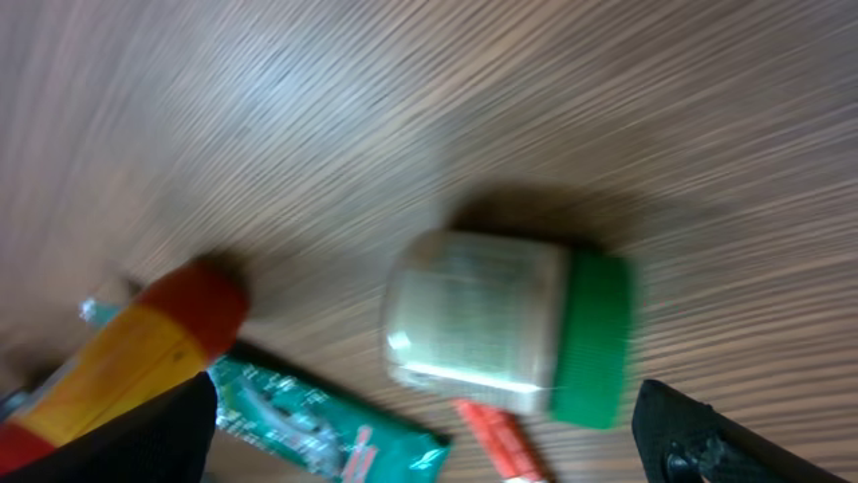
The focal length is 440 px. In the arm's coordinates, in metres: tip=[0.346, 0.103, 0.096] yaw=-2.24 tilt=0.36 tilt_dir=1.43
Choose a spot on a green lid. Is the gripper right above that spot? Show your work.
Green lid: at (597, 314)
Spot straight below the gripper: (508, 182)
Offset right in the image ~ 0.041 m
Offset up in the image ~ -0.024 m
Image right, in the arm's axes = (cos(yaw), sin(yaw)) = (cos(-2.24), sin(-2.24)) = (-0.620, -0.784)
Image up, in the arm's axes = (-sin(yaw), cos(yaw)) = (0.784, -0.620)
Move = offset right * image right + offset up * image up = 0.041 * (-0.620, -0.784) + (-0.024) * (0.784, -0.620) = (-0.044, -0.017) m
Target = tip + move = (0.346, 0.103) + (-0.044, -0.017) = (0.302, 0.086) m
Distance to move = sqrt((-0.044)**2 + (-0.017)**2) = 0.047 m
Lined up (within 0.02 m)? 0.047 >= 0.02, so no
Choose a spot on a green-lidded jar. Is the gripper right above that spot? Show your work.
Green-lidded jar: at (507, 307)
Spot straight below the gripper: (508, 182)
Offset right in the image ~ 0.010 m
Offset up in the image ~ -0.025 m
Image right, in the arm's axes = (cos(yaw), sin(yaw)) = (cos(-2.24), sin(-2.24)) = (-0.620, -0.784)
Image up, in the arm's axes = (-sin(yaw), cos(yaw)) = (0.784, -0.620)
Move = offset right * image right + offset up * image up = 0.010 * (-0.620, -0.784) + (-0.025) * (0.784, -0.620) = (-0.026, 0.008) m
Target = tip + move = (0.346, 0.103) + (-0.026, 0.008) = (0.320, 0.111) m
Distance to move = sqrt((-0.026)**2 + 0.008**2) = 0.027 m
Lined up (within 0.02 m)? 0.027 >= 0.02, so no
